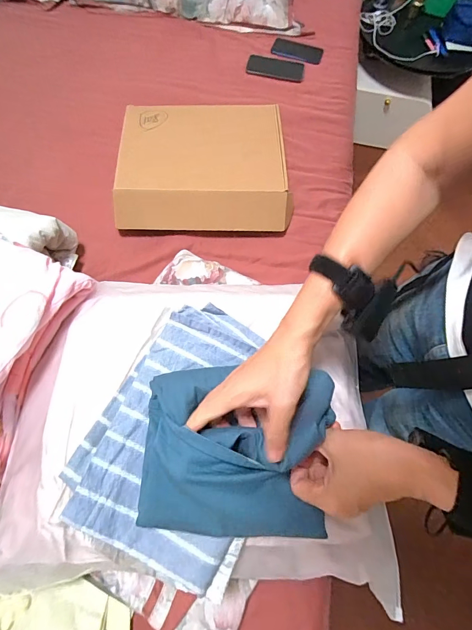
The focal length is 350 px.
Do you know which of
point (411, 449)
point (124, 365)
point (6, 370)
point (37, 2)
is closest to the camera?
point (411, 449)

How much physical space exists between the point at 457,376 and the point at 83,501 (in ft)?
1.368

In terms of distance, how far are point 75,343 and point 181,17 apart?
1118mm

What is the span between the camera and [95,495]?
0.416 meters

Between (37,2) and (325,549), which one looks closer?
(325,549)

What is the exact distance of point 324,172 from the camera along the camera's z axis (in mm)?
838

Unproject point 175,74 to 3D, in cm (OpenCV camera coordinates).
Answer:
(-17.1, -68.4, 88.5)

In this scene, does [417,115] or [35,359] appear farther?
[417,115]

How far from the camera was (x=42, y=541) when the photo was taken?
1.459 feet

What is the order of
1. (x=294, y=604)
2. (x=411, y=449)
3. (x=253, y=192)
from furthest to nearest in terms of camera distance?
(x=253, y=192) → (x=294, y=604) → (x=411, y=449)

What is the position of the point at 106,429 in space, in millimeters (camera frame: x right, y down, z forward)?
(-156, 132, 437)

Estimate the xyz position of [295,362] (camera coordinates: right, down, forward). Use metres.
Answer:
(0.055, 0.041, 0.347)

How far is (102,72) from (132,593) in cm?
114.8

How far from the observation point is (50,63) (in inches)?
35.79

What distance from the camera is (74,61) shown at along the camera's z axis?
2.958 ft

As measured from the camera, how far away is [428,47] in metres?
1.293

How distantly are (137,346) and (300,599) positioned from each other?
44.5 cm

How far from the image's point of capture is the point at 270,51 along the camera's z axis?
95.5cm

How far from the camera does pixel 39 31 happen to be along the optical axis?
948 millimetres

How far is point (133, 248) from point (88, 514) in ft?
1.577

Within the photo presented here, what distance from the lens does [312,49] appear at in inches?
38.71

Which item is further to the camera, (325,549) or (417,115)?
(417,115)

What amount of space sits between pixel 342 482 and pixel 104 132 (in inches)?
36.97
